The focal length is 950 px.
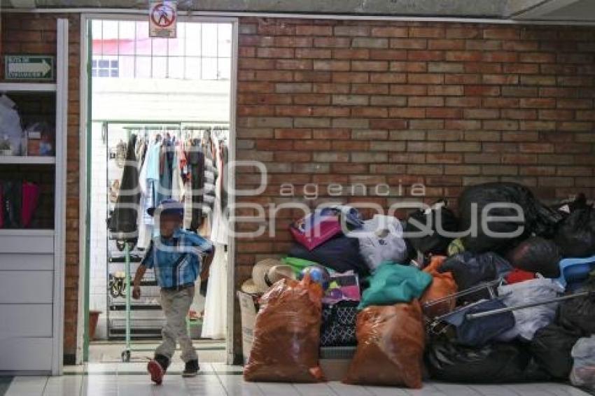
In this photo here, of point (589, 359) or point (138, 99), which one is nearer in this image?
point (589, 359)

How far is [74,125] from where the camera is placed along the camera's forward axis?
7754 mm

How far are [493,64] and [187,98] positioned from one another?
3197 mm

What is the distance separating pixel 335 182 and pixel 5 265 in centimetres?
276

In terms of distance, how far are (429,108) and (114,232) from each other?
3204mm

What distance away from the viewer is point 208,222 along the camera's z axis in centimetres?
912

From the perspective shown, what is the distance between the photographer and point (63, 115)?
291 inches

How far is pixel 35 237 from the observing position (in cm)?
737

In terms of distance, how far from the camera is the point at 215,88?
968 centimetres

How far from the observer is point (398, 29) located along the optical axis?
8.03 metres

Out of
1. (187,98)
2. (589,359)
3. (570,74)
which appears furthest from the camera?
(187,98)

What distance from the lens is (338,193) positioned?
8.03m

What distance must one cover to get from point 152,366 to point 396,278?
1.97 m

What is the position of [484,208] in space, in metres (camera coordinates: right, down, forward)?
(1.51, 0.09, 7.64)

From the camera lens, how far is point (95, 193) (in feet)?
31.4

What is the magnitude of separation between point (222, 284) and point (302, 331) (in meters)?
2.42

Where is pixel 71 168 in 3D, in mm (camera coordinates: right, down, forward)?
(-1851, -237, 7734)

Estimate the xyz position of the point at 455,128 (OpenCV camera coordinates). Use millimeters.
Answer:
(1354, -597, 8117)

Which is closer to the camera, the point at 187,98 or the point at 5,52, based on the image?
the point at 5,52

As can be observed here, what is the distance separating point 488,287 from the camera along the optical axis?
7.19 metres

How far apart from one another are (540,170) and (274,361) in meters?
2.96

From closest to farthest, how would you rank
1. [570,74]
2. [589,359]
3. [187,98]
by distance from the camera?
1. [589,359]
2. [570,74]
3. [187,98]

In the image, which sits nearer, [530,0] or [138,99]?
[530,0]
